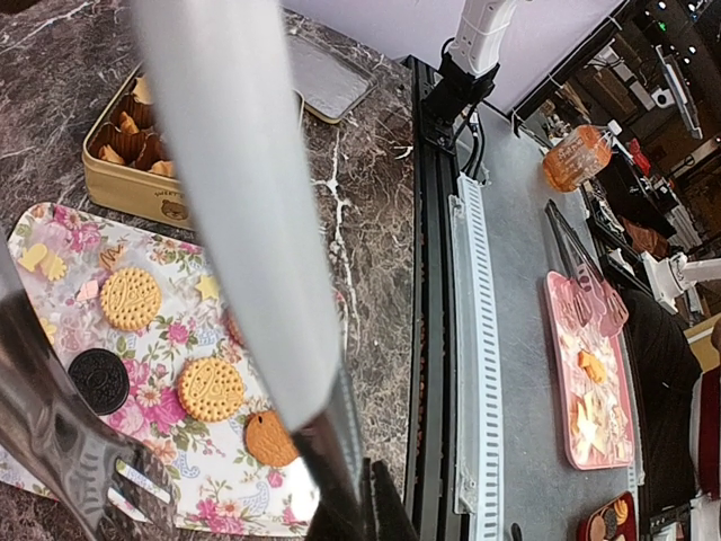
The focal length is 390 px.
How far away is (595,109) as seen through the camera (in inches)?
190.72

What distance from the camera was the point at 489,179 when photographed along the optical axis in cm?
61.4

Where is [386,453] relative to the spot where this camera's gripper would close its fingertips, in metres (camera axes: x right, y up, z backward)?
(0.029, -0.104, -0.219)

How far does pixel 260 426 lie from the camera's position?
26.2 cm

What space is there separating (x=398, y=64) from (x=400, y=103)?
5.72 inches

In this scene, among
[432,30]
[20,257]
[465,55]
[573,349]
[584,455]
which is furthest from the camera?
[432,30]

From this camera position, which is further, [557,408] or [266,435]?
[557,408]

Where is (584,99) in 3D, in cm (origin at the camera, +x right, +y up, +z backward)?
(373.5, 276.0, -499.5)

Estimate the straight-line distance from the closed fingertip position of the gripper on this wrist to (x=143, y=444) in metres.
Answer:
0.206

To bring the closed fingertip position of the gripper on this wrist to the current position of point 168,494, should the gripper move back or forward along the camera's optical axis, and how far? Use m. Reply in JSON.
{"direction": "forward", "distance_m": 0.122}

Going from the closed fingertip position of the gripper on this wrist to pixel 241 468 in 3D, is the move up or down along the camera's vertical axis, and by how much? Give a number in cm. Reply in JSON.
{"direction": "down", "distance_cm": 8.8}

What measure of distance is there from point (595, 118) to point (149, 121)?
21.221ft

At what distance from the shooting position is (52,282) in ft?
0.769

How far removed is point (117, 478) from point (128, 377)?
0.074 metres

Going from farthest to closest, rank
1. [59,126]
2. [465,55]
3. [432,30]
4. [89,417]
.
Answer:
[432,30] → [465,55] → [59,126] → [89,417]

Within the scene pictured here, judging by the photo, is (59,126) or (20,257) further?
(59,126)

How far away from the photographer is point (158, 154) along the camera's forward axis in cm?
29.1

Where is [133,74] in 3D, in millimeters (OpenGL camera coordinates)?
(-208, 189, -296)

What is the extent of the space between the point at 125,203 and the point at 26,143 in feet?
0.464

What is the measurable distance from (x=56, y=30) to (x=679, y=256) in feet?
4.485

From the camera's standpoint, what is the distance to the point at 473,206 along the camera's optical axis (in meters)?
0.548

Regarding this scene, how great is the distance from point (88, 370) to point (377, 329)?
25.6cm

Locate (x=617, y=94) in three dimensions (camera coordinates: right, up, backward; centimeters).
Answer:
(402.3, 268.2, -443.3)

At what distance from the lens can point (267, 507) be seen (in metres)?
0.243

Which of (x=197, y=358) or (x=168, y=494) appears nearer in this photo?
(x=168, y=494)

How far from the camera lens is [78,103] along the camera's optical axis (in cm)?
31.4

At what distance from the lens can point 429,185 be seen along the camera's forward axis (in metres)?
0.523
